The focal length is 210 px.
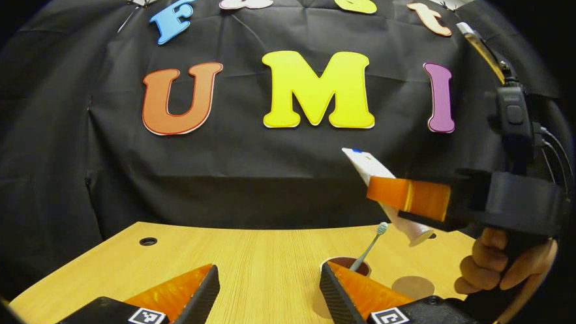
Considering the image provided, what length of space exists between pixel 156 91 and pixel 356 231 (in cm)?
82.6

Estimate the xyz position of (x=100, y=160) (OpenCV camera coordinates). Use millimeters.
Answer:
(-647, -29, 506)

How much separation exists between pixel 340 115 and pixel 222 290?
0.567 metres

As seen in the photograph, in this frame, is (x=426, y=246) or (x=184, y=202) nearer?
(x=426, y=246)

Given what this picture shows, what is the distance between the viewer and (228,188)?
585 mm

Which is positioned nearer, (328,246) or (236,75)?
(328,246)

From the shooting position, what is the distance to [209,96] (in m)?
0.590

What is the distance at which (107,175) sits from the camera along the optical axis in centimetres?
52.7

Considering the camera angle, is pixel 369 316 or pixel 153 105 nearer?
pixel 369 316

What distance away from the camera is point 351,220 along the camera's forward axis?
0.623 meters

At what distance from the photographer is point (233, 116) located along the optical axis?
0.594m

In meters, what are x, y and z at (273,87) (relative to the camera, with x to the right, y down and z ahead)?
(-0.039, -0.256, 0.588)

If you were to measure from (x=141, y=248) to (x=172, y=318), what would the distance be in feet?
1.546

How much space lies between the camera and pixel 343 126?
1.916ft

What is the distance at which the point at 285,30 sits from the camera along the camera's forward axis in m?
0.577

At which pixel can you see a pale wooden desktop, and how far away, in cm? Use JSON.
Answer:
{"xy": [249, 269], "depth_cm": 35.8}

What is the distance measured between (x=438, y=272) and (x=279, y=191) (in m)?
0.485

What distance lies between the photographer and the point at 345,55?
1.865 ft
